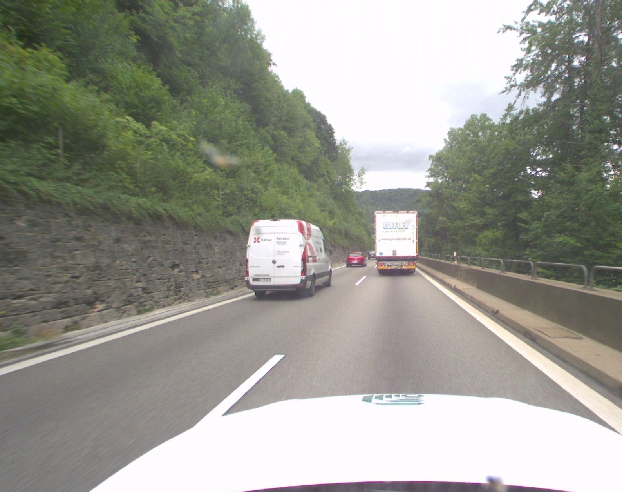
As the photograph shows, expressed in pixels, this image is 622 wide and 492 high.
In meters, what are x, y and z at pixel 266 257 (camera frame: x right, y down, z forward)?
(-1.14, 0.34, 11.48)

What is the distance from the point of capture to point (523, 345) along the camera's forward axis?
5464mm

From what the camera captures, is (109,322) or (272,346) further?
(109,322)

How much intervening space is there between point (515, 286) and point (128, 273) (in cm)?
952

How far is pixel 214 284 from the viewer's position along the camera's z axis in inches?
562

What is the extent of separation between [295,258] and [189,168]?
6.28m

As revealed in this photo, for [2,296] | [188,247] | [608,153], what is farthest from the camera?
[608,153]

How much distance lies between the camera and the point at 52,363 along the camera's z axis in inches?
242

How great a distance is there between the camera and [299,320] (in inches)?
341

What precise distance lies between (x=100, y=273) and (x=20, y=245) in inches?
69.2

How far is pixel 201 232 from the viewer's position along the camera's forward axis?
14.5m

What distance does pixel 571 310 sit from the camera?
5712 mm

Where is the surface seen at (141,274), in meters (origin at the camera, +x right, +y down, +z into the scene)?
(-4.15, 0.73, 10.85)

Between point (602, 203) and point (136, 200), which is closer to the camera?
point (136, 200)

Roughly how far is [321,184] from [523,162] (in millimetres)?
37424

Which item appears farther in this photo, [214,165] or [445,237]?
[445,237]

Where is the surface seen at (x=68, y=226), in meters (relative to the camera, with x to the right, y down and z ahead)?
(-4.86, -0.40, 9.16)

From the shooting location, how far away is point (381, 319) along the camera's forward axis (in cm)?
825

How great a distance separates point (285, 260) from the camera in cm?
1140

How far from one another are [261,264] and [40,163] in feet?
17.0

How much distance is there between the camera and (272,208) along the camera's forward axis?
77.8 ft

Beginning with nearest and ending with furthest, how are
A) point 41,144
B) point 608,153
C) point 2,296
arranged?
point 2,296 → point 41,144 → point 608,153

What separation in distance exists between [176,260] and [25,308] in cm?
496
